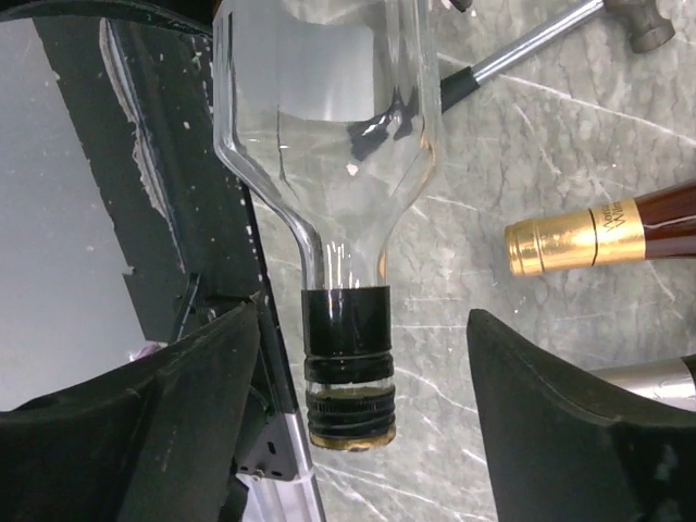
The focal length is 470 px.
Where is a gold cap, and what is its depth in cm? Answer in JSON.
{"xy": [595, 236], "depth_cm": 22.2}
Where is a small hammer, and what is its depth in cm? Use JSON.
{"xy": [649, 27], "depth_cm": 21.0}
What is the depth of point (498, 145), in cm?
26.3
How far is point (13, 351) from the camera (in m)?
0.461
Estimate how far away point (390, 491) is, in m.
0.428
